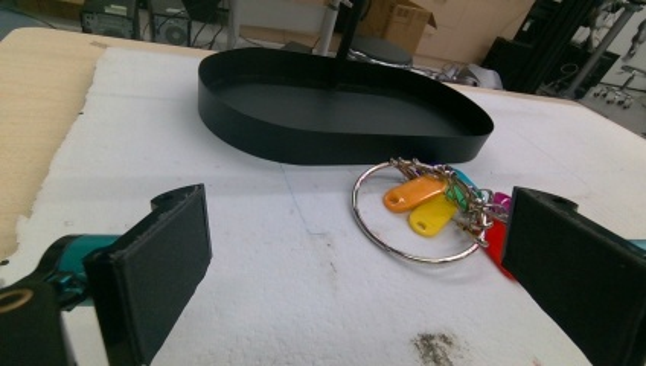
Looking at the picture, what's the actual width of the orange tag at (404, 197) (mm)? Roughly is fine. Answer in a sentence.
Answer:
I'd put it at 19 millimetres.
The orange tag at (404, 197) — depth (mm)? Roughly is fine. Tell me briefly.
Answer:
236 millimetres from the camera.
